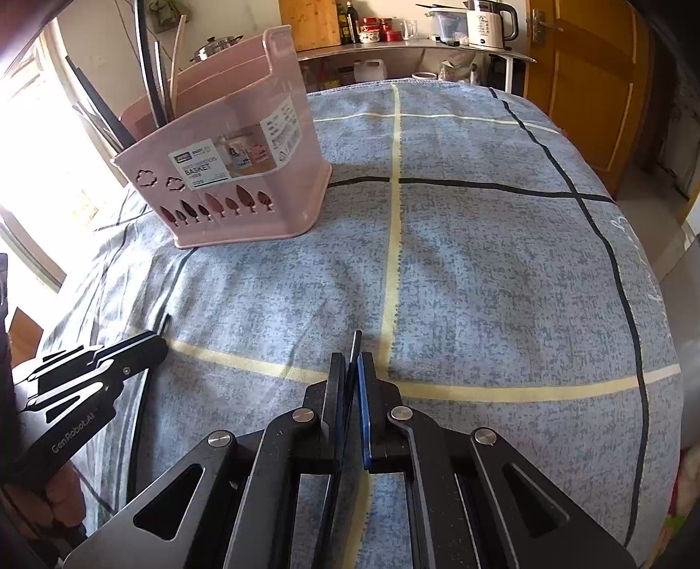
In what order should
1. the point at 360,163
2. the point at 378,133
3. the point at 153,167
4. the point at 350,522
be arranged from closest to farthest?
1. the point at 350,522
2. the point at 153,167
3. the point at 360,163
4. the point at 378,133

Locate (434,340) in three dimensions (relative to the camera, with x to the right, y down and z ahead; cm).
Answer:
(4.2, 2.3, 12.6)

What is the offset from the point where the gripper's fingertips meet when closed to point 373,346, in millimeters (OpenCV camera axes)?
(12, -10, 2)

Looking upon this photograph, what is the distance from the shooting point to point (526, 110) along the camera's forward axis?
0.843 ft

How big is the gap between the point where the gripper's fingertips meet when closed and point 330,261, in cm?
6.8

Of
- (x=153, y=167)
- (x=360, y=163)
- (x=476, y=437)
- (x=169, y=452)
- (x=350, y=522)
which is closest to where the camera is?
(x=476, y=437)

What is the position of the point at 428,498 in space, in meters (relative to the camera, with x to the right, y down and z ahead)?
(0.018, 0.046, 0.046)

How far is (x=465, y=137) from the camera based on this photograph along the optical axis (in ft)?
0.726

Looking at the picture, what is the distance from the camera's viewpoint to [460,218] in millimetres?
163

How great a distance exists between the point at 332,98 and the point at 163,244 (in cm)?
32.3

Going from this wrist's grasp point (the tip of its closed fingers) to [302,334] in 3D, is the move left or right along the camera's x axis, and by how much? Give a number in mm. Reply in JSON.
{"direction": "left", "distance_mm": 26}

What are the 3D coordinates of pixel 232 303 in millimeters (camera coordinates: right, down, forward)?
(-75, 6, 163)

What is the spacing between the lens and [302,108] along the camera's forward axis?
16.0 centimetres

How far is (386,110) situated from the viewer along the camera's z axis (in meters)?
0.281

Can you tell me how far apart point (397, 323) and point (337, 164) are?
162 mm

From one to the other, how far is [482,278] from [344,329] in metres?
0.081

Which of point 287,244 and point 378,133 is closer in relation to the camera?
point 287,244

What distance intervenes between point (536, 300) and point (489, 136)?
0.199 m

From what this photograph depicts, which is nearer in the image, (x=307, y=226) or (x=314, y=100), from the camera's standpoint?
(x=307, y=226)

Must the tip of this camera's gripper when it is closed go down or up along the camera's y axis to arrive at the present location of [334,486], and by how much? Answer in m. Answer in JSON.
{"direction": "down", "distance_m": 0.048}

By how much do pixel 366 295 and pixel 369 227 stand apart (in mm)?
52

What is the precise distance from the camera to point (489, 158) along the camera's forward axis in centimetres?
19.6

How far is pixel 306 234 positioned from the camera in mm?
180

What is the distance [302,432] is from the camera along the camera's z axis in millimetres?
73

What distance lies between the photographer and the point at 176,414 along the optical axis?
0.422 ft

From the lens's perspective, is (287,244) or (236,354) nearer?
(236,354)

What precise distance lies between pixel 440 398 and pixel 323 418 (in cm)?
5.9
